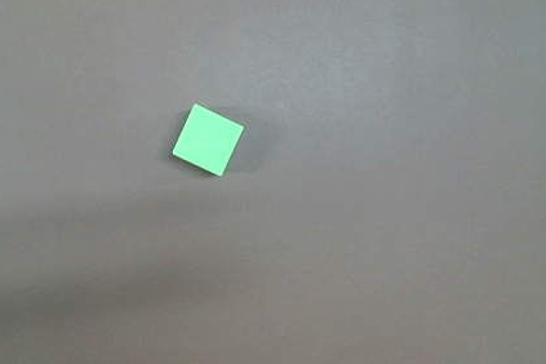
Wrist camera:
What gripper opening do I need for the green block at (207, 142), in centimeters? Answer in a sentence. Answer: A grasp on the green block at (207, 142) requires a jaw opening of about 5.9 cm.
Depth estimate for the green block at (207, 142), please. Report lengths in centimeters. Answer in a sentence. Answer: The range from the camera to the green block at (207, 142) is 55.0 cm.
